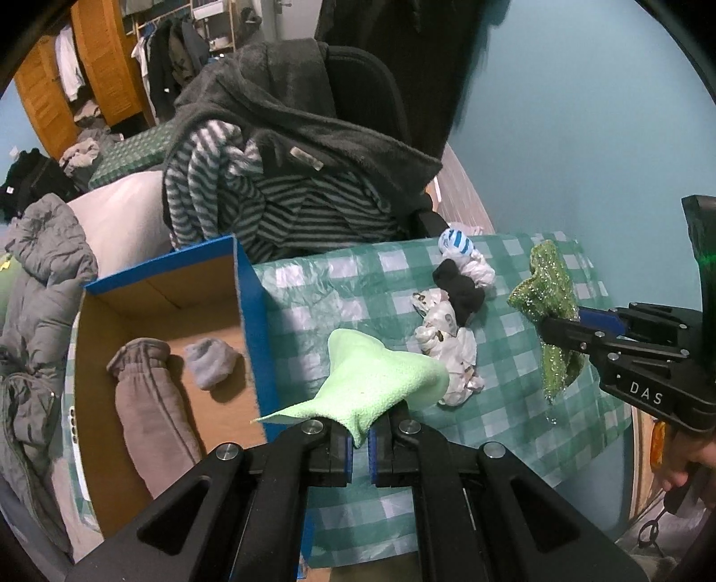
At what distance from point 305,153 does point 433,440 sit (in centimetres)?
44.9

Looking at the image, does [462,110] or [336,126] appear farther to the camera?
[462,110]

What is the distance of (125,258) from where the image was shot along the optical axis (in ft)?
2.151

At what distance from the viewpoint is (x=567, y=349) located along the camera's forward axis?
0.475ft

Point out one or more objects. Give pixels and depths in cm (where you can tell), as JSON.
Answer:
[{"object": "box", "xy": [251, 287]}, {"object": "pale cloth", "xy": [376, 381], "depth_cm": 10.4}]

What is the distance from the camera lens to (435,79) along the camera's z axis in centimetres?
68.9

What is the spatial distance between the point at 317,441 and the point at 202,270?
25.2 cm

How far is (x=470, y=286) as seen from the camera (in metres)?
0.312

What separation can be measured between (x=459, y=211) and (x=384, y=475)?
3.523ft

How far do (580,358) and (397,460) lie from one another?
0.171 metres

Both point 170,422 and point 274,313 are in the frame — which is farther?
point 274,313

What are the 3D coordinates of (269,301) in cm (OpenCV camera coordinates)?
(-10.9, 0.0, 33.2)

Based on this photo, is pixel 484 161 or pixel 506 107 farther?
pixel 484 161

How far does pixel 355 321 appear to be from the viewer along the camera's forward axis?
1.068 ft

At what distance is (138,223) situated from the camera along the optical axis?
71.7cm

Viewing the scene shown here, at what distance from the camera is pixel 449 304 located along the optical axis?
0.994ft

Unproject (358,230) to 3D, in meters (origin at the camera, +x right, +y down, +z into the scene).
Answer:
(0.004, -0.149, 0.562)

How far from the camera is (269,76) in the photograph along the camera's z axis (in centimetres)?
33.4
